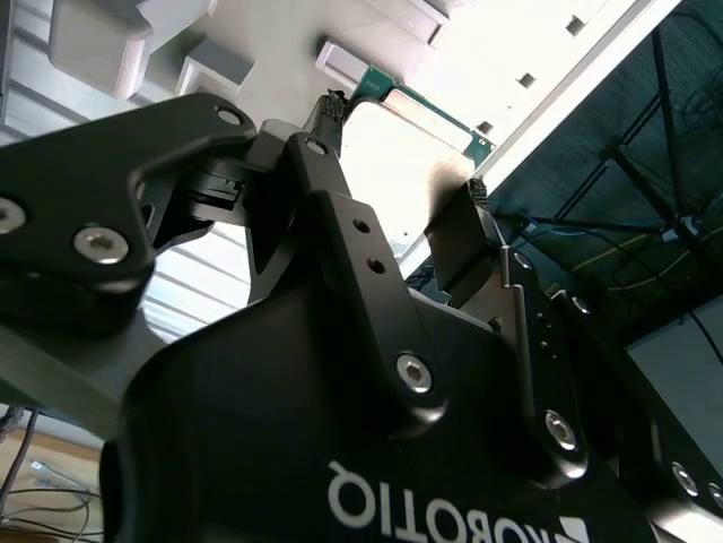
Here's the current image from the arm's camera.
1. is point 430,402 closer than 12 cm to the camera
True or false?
True
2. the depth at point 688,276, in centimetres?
About 145.3 cm.
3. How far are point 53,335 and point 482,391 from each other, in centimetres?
Estimated: 7.3 cm.
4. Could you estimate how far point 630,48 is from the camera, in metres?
Looks like 0.281 m.
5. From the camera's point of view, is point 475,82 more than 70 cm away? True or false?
False
